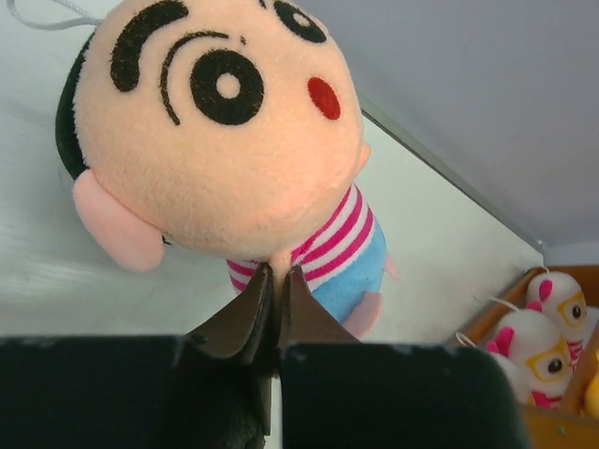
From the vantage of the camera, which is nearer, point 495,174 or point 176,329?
point 176,329

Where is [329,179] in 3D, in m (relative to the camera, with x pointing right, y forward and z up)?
(0.010, 0.117, 0.016)

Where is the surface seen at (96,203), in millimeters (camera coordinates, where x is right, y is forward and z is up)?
(-54, 99, 7)

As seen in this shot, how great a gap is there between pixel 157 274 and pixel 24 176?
98 mm

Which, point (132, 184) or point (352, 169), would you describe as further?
point (352, 169)

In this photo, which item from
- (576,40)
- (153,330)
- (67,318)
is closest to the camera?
(67,318)

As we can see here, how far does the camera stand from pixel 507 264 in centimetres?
68.4

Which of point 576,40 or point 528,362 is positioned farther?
point 528,362

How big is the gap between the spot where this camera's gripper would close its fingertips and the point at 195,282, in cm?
14.4

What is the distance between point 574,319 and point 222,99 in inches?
24.53

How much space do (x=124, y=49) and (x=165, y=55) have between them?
11 millimetres

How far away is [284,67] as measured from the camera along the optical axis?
11.1 cm

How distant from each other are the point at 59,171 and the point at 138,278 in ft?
0.27

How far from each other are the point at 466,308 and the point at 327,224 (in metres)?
0.49

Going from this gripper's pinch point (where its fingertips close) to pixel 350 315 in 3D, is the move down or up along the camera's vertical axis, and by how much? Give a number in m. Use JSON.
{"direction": "down", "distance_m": 0.020}

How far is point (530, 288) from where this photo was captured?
1.901ft

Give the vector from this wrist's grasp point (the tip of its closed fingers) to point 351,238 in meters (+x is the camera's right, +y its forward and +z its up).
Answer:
(0.028, 0.007, 0.013)

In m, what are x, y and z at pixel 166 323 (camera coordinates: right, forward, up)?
(-0.091, 0.254, -0.065)

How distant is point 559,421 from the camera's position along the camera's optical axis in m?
0.29

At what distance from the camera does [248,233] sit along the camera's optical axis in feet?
0.36

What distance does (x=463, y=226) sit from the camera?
58.3 cm

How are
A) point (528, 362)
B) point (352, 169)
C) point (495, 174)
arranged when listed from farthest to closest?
point (495, 174) → point (528, 362) → point (352, 169)

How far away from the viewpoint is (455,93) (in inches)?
17.45

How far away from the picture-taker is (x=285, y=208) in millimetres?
109

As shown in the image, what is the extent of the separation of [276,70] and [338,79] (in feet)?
0.08

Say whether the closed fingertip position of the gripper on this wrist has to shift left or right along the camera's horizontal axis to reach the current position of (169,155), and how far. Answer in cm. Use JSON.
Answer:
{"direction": "left", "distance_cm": 2.9}

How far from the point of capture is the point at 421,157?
1.790ft
